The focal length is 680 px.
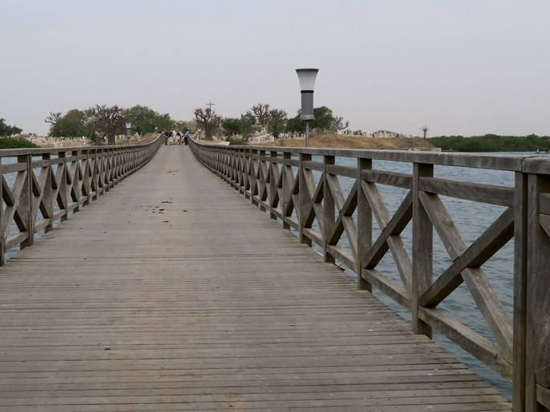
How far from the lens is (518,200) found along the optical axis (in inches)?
115

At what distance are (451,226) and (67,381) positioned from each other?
2.16 m

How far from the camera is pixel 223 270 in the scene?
6297 mm

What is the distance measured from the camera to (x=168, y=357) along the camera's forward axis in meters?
3.74

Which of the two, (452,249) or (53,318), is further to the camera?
(53,318)

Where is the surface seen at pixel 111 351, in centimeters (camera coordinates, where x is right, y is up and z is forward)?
(-93, -83, 382)

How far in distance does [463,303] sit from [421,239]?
5920 millimetres

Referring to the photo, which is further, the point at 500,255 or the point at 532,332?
the point at 500,255

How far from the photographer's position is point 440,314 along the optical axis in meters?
3.98

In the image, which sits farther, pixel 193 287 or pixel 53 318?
pixel 193 287

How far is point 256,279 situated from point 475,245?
9.36 feet

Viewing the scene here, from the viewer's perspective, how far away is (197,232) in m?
8.81

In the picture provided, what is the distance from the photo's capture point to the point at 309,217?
7581mm

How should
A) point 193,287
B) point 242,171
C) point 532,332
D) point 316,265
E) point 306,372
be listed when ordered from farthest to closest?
point 242,171 → point 316,265 → point 193,287 → point 306,372 → point 532,332

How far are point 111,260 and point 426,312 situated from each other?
12.0 feet

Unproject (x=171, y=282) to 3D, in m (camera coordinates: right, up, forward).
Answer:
(-0.88, -0.65, 5.72)

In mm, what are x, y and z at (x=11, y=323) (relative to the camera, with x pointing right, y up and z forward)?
(-1741, -781, 4401)

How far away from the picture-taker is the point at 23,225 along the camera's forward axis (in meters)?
7.40

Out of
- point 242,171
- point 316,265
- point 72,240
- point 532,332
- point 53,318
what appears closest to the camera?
point 532,332

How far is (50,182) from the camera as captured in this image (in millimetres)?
8926

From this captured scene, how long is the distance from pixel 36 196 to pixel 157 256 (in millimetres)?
2184

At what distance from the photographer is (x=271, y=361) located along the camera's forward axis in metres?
3.72

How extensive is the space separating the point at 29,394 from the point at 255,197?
9401mm
